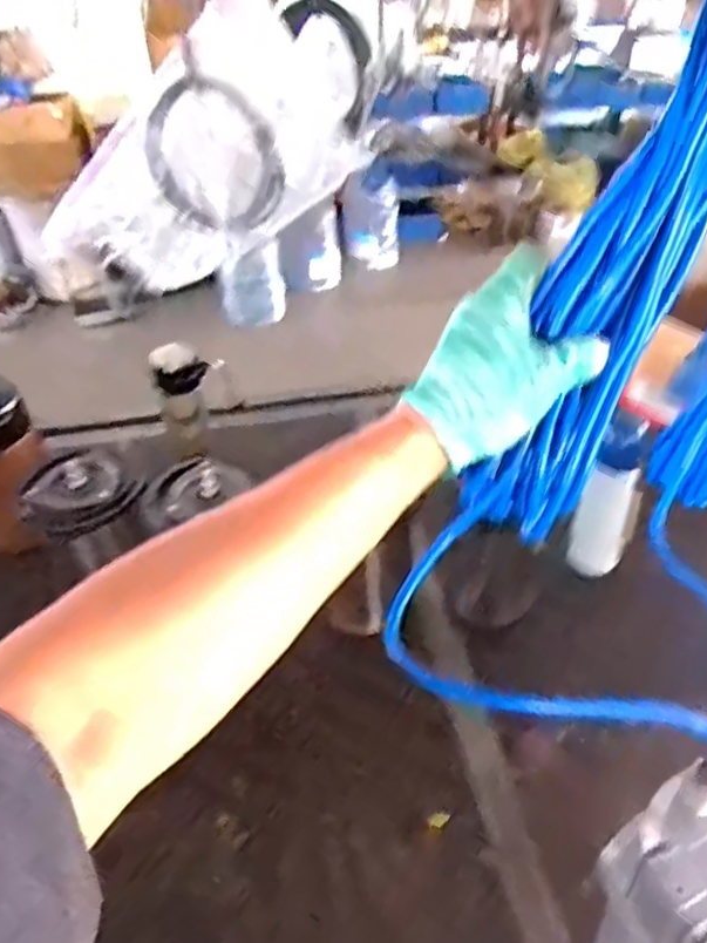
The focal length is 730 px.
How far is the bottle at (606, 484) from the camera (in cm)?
93.8
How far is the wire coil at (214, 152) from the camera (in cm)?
44.3
